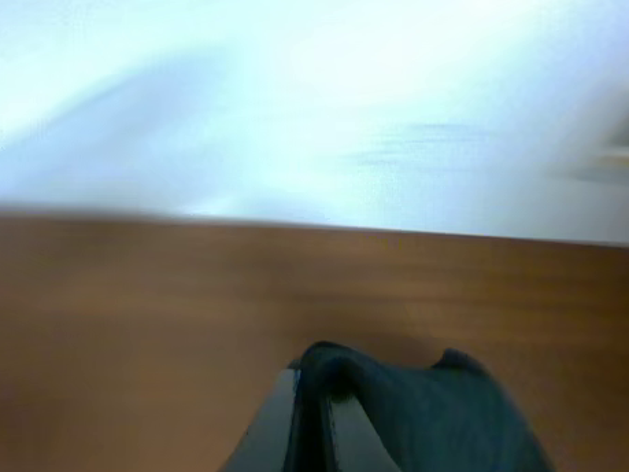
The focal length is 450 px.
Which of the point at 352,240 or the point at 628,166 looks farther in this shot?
the point at 352,240

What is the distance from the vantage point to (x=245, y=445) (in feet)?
0.20

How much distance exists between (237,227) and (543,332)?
0.40 m

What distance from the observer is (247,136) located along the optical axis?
1.584ft

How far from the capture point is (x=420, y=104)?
1.392 ft

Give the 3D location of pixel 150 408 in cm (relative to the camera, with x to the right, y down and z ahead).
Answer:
(-17.7, 18.5, 47.5)

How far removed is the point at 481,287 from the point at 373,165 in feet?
0.69

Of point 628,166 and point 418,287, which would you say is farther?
point 418,287

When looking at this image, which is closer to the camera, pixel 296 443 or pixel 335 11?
pixel 296 443

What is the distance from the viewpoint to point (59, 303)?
21.14 inches

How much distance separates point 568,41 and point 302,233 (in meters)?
0.36

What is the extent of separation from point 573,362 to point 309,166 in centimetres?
37.7

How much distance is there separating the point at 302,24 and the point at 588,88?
0.843ft

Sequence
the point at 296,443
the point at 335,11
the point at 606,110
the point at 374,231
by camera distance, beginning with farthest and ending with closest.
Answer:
the point at 374,231 → the point at 606,110 → the point at 335,11 → the point at 296,443

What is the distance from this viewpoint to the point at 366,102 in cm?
42.7

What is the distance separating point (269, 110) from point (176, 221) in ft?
0.78

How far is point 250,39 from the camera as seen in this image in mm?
380

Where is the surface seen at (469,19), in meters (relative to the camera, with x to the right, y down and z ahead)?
(0.122, -0.170, 0.348)

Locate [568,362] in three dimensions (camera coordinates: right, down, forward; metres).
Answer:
(0.289, 0.145, 0.508)

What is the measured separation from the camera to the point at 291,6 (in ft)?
1.15

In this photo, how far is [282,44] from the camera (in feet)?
1.25

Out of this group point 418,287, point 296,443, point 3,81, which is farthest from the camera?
point 418,287

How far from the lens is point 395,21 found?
1.164ft
